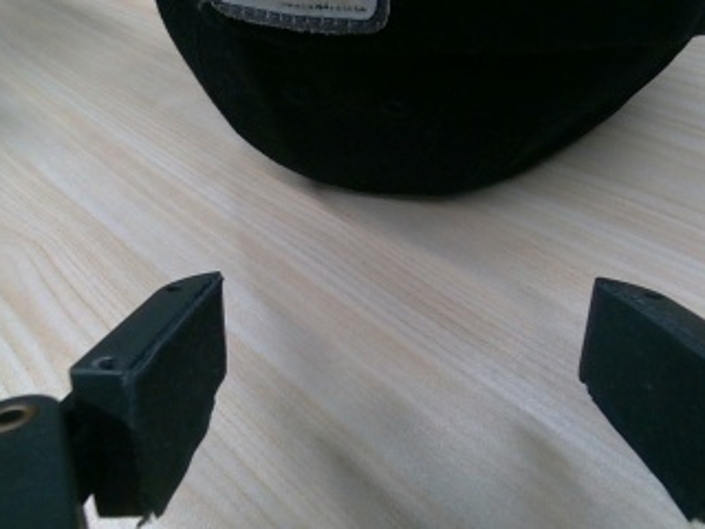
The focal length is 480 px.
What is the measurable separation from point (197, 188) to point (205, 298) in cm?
10.9

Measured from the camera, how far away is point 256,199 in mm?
176

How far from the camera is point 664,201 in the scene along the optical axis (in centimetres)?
15.7

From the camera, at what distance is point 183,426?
76mm

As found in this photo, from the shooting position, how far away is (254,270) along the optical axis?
0.16 metres

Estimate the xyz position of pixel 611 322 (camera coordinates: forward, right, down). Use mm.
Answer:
(86, 47, 11)

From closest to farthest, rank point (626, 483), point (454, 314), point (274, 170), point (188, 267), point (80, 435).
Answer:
1. point (80, 435)
2. point (626, 483)
3. point (454, 314)
4. point (188, 267)
5. point (274, 170)

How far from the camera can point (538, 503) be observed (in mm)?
108

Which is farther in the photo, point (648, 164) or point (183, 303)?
point (648, 164)

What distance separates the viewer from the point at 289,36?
104 millimetres

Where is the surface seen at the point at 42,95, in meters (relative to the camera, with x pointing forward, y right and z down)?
(0.236, -0.153, -0.083)

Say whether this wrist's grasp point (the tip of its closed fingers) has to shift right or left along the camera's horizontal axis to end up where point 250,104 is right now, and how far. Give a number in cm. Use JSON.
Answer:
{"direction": "left", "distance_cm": 3.8}

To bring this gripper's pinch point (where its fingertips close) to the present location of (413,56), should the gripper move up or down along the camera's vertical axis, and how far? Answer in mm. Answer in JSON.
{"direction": "up", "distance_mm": 52}

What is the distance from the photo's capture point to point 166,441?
7.0cm

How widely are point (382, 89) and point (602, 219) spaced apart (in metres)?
0.09

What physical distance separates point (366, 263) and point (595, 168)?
0.09 metres

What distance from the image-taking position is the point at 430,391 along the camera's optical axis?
0.13 meters

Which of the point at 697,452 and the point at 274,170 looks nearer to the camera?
the point at 697,452

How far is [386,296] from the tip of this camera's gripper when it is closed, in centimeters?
3.3

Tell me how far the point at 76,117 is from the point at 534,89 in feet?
0.66

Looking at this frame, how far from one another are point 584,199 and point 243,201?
119 mm

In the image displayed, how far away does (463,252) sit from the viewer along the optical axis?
0.15 m

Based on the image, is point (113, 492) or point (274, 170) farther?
point (274, 170)

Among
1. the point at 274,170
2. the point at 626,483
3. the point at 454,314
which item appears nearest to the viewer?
the point at 626,483

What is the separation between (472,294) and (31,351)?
0.14 m

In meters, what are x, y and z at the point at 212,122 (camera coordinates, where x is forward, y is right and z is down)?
(0.207, -0.060, -0.061)

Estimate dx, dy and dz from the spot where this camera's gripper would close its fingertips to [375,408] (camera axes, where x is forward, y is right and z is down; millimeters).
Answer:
(13, -4, 31)
